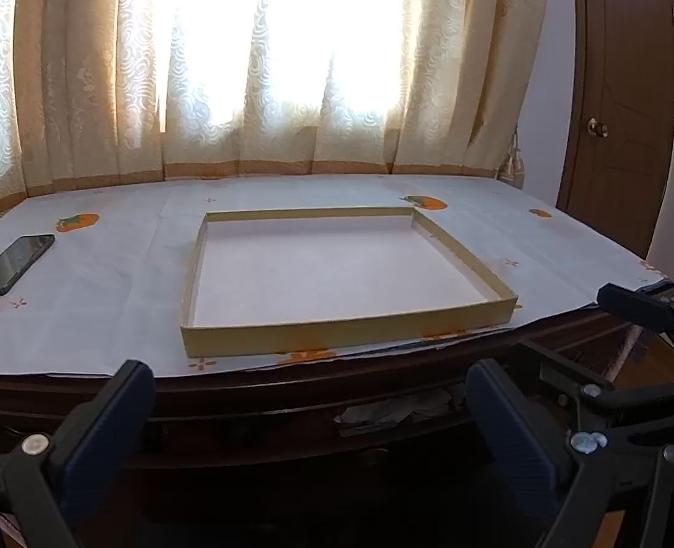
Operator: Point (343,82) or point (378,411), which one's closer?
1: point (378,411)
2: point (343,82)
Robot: 1: point (378,411)
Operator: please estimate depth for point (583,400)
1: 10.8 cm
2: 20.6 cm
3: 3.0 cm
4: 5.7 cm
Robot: 1: 10.8 cm
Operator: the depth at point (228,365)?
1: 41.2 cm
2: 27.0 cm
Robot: 2: 27.0 cm
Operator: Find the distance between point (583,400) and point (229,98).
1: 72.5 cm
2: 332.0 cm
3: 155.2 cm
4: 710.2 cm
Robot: 1: 72.5 cm
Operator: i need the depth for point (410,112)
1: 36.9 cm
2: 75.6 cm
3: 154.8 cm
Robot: 2: 75.6 cm
